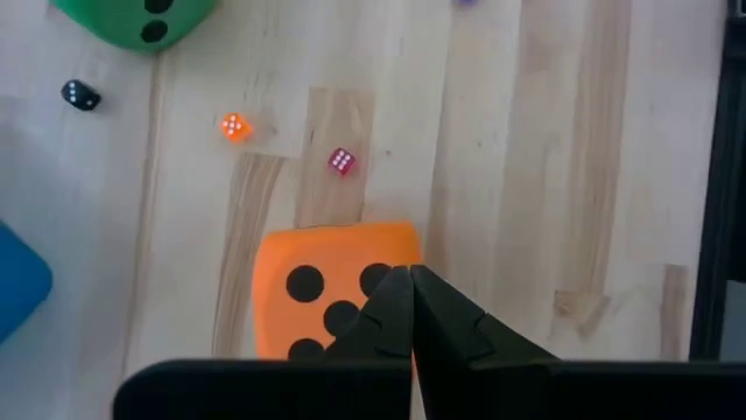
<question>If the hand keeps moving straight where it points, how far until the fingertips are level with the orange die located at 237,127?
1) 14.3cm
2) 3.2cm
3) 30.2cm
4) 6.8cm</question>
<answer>1)</answer>
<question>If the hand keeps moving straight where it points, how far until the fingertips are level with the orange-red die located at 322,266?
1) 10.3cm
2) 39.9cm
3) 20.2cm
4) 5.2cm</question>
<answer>4)</answer>
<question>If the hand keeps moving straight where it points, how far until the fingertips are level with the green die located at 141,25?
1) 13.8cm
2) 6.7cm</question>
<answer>1)</answer>
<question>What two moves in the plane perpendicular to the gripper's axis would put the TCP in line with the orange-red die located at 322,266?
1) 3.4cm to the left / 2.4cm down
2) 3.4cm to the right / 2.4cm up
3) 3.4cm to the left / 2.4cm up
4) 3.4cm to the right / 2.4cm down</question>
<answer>1)</answer>
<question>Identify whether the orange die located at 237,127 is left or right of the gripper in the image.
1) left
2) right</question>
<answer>1)</answer>
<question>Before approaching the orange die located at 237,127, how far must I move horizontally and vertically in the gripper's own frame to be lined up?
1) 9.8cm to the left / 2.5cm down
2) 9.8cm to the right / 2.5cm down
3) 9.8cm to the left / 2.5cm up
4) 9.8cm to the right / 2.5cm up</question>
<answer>3)</answer>
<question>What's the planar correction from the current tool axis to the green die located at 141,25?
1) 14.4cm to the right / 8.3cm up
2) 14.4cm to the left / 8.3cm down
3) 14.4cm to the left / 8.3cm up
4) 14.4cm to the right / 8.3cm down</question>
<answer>3)</answer>
